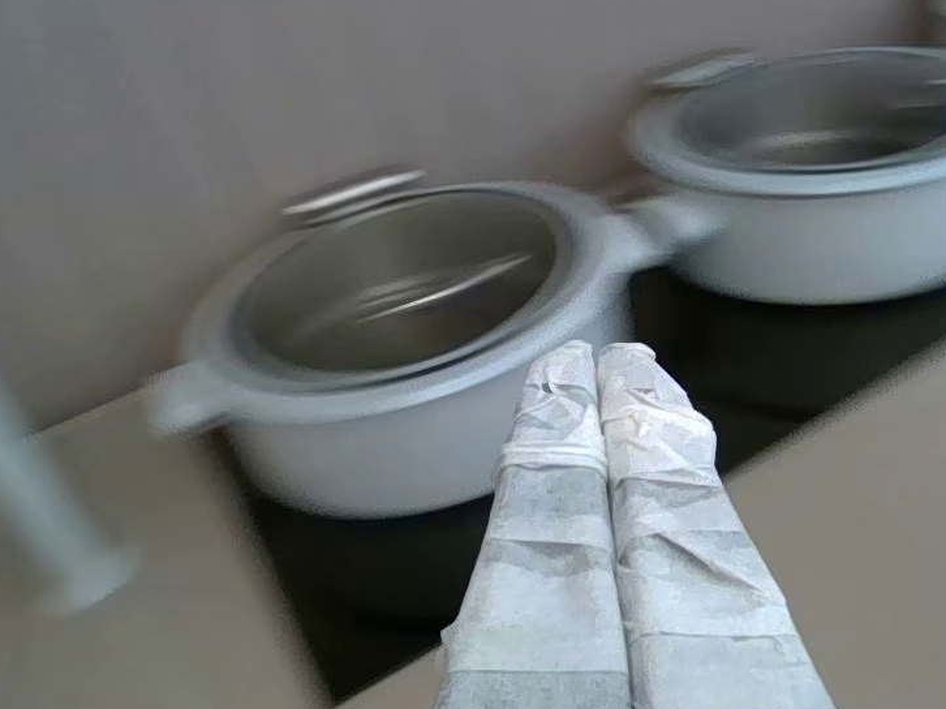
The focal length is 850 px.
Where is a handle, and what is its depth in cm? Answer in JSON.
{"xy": [345, 198], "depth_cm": 82.2}
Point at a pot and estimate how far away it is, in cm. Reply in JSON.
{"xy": [369, 335], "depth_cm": 80.4}
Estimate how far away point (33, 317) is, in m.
0.762
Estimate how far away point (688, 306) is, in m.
0.787
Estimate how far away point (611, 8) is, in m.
0.878
